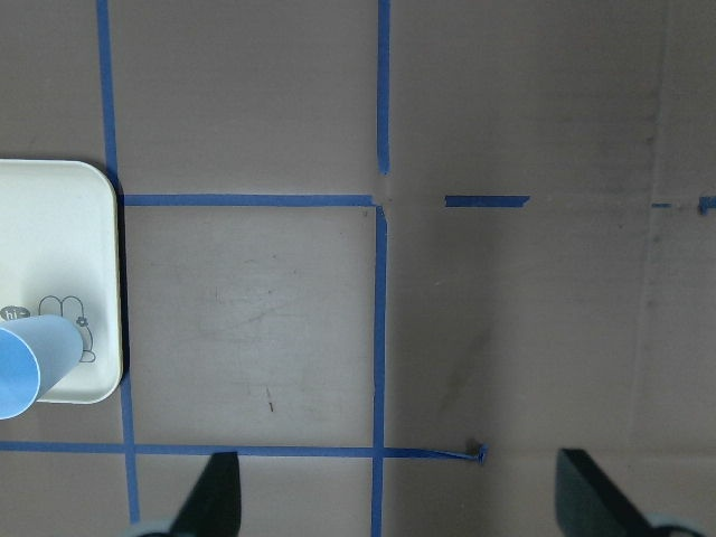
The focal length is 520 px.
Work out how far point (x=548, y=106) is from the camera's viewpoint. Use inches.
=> 17.5
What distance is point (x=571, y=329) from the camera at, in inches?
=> 18.7
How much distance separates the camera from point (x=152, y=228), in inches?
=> 18.4
